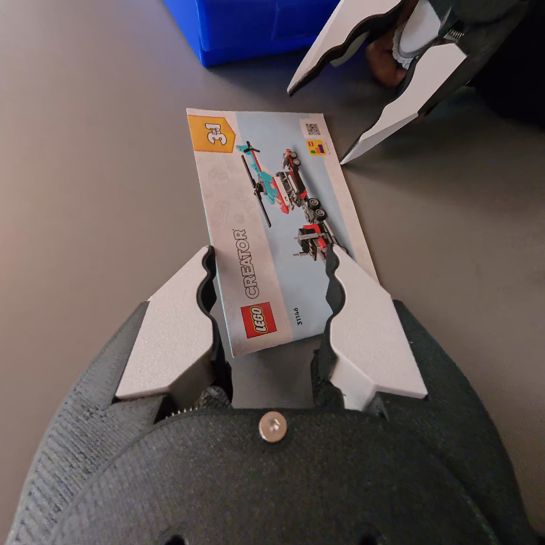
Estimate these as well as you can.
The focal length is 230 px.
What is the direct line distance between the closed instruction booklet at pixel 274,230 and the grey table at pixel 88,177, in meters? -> ~0.134 meters.
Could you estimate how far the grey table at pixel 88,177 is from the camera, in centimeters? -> ~15.8 centimeters.
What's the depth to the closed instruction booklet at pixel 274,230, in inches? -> ~7.0 inches.
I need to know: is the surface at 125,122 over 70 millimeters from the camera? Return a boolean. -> True
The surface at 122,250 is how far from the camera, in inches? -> ~5.9 inches.
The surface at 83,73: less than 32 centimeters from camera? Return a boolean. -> True
